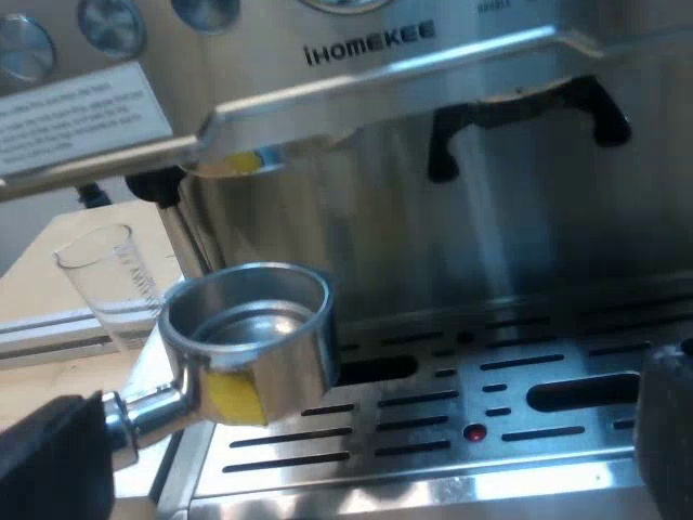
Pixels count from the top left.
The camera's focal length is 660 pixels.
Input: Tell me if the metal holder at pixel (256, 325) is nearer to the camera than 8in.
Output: no
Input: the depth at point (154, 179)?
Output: I'd estimate 34.4cm.
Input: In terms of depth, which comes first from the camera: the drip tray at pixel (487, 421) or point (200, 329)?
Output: Point (200, 329) is in front.
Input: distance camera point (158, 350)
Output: It's roughly 44.7cm from the lens.
